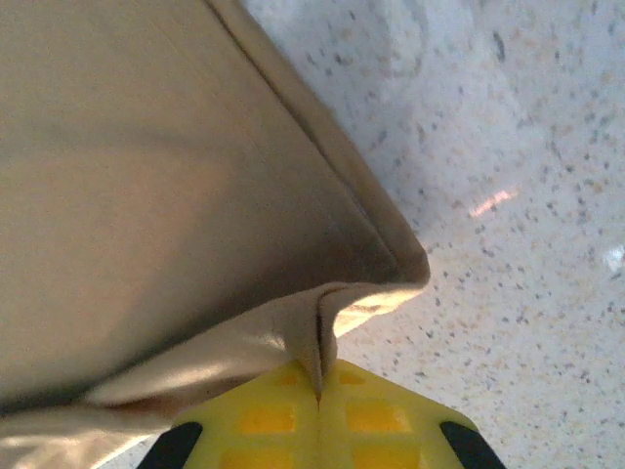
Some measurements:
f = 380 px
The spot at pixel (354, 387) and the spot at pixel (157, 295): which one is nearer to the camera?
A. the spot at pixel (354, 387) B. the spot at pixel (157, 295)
A.
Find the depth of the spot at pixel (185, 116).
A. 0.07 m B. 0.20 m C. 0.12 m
C.
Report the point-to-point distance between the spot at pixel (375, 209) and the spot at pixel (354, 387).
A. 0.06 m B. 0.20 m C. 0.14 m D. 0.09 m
A.
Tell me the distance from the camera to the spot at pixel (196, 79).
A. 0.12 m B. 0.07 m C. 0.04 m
A.
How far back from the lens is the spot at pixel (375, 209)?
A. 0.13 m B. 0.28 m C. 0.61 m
A.
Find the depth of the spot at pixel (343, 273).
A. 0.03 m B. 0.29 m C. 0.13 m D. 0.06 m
C.
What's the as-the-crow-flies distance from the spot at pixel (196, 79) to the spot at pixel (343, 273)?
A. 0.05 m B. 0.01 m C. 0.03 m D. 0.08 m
D.
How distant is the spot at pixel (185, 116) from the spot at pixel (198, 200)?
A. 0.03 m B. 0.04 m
A.
